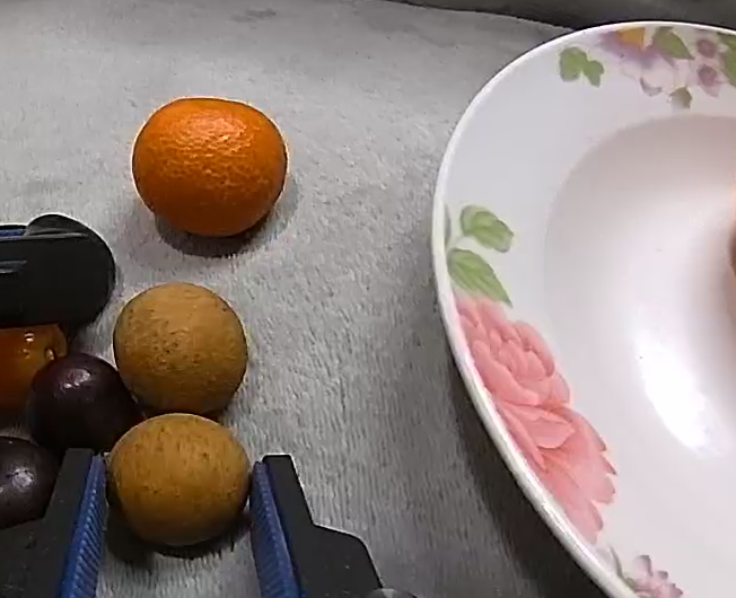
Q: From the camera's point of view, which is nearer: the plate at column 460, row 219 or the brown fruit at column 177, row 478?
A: Looks like the brown fruit.
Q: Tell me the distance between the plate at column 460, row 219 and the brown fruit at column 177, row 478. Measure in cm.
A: Estimated: 7.1 centimetres.
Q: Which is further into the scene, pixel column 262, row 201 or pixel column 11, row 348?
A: Pixel column 262, row 201 sits farther back.
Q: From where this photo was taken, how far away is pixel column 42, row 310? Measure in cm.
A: About 12.8 centimetres.
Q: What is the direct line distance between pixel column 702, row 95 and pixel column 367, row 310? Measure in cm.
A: I get 11.7 centimetres.
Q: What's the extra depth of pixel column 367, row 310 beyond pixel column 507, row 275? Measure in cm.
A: By about 2.2 centimetres.
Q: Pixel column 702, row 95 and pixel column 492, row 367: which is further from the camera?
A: Pixel column 702, row 95 is deeper.
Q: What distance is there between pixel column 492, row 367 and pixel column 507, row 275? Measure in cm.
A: About 2.7 centimetres apart.
